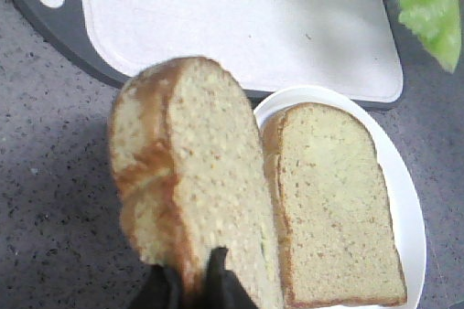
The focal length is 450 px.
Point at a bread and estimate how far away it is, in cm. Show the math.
Position in the image: (339, 260)
Endpoints: (316, 103), (346, 304)
Size in pixels = sqrt((346 - 316)^2 + (304 - 103)^2) = 203 px
Physical size: about 13.8 cm
Depth = focal length * physical size / size in pixels = 450 * 13.8 / 203 = 30.6 cm
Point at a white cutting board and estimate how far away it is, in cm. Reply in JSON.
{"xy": [276, 45], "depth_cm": 34.1}
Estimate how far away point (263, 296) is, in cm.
14.3
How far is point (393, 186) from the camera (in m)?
0.36
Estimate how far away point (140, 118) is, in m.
0.12
